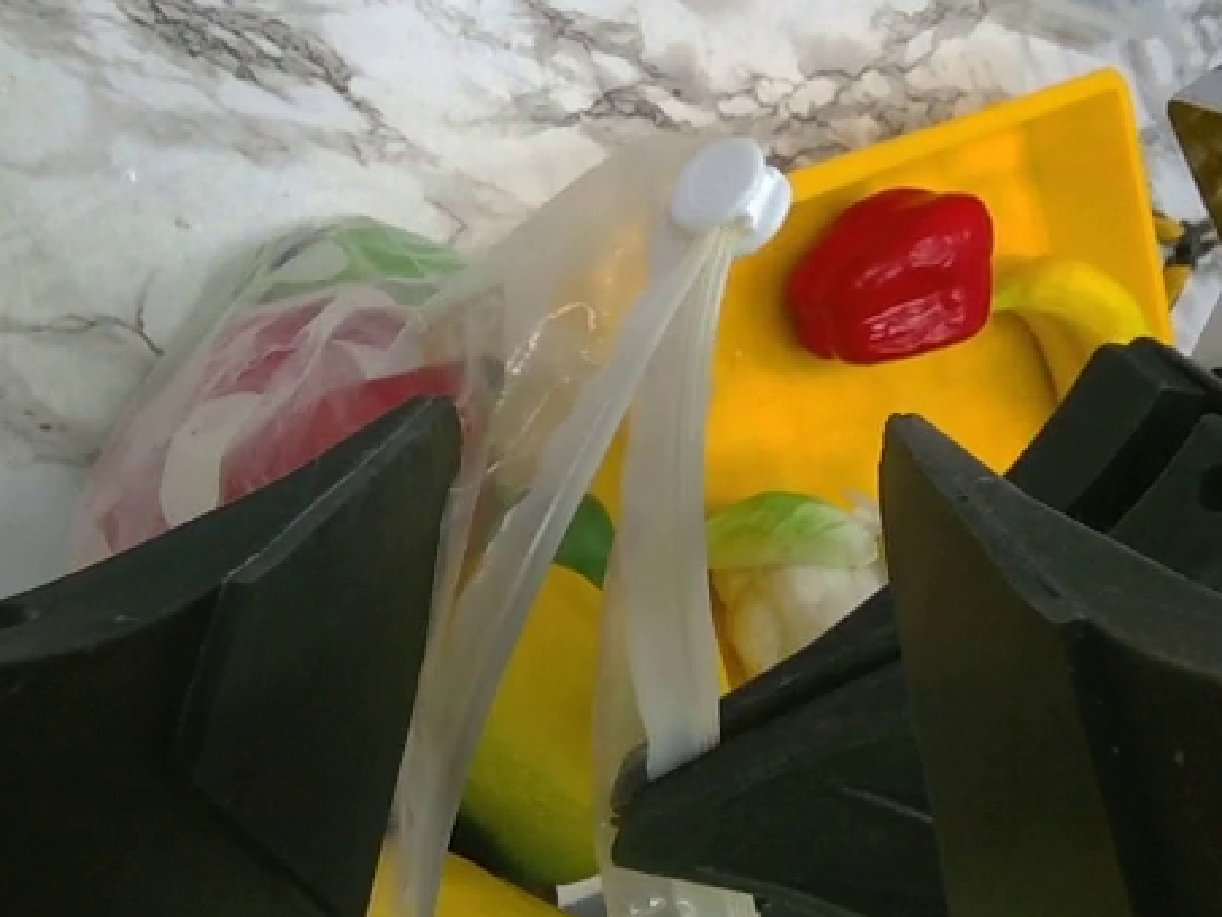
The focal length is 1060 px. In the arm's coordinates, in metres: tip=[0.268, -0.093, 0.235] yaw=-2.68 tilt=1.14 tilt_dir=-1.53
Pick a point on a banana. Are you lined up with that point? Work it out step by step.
Banana: pixel (1066, 300)
Spot straight below the gripper: (201, 430)
Error right in the image: about 0.391 m
Error up in the image: about 0.061 m
Image right, in the arm's axes = (cos(yaw), sin(yaw)) = (cos(-2.68), sin(-2.68)) = (-0.895, -0.445)
Image up, in the arm's axes = (-sin(yaw), cos(yaw)) = (0.445, -0.895)
Move = error right * image right + error up * image up = 0.391 * (-0.895, -0.445) + 0.061 * (0.445, -0.895) = (-0.323, -0.229) m
Target = tip + move = (0.268, -0.093) + (-0.323, -0.229) = (-0.055, -0.322) m
Distance to move = sqrt((-0.323)^2 + (-0.229)^2) = 0.396 m
Lined up (within 0.02 m)? 0.396 >= 0.02, so no
